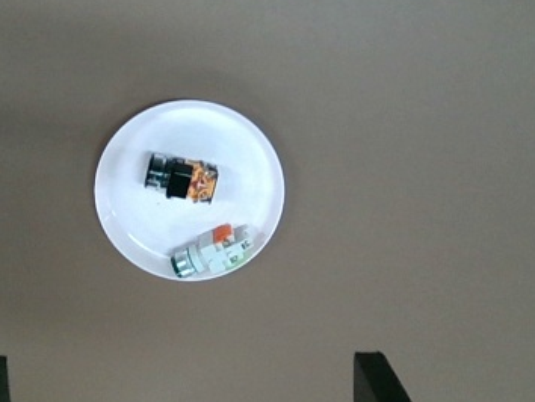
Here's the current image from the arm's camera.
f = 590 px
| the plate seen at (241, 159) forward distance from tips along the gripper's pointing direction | 42 cm |
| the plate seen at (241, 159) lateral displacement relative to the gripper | right 4 cm |
